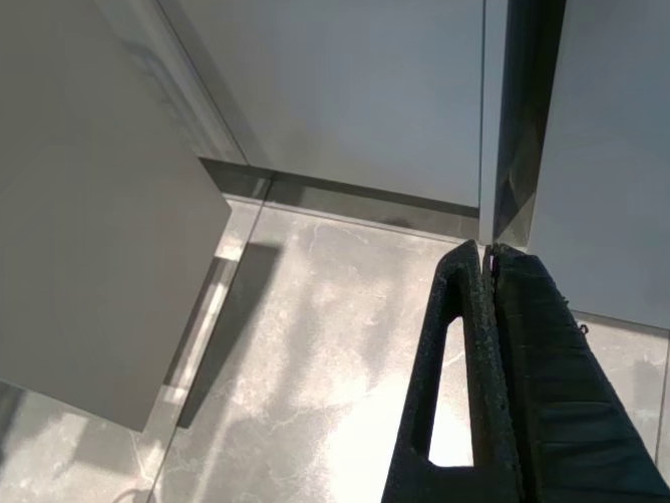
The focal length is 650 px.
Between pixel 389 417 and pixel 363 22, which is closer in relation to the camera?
pixel 363 22

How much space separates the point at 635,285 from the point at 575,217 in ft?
0.47

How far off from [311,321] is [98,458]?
30.2cm

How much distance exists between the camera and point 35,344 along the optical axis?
589mm

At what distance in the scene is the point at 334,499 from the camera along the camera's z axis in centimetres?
73.3

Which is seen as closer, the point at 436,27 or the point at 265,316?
the point at 436,27

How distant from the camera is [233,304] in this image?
2.831 feet

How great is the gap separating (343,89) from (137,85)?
0.628ft

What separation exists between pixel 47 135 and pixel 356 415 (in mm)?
434

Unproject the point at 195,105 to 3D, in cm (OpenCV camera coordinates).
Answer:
(-14.9, -15.8, 75.4)

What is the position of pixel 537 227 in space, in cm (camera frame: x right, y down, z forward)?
(19.0, -2.3, 58.9)

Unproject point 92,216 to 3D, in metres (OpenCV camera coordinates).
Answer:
(-0.213, -0.030, 0.624)

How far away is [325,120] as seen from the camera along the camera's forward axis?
69.0cm

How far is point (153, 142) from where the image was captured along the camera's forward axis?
0.69 m

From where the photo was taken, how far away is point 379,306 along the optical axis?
0.81 m

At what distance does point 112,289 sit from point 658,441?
61.1 centimetres

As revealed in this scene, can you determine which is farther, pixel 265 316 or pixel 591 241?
pixel 265 316

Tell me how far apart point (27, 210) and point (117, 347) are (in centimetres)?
19.7

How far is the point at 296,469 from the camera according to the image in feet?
2.48

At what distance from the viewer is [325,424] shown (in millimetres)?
771

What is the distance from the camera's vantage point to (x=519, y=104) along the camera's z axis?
0.58 m
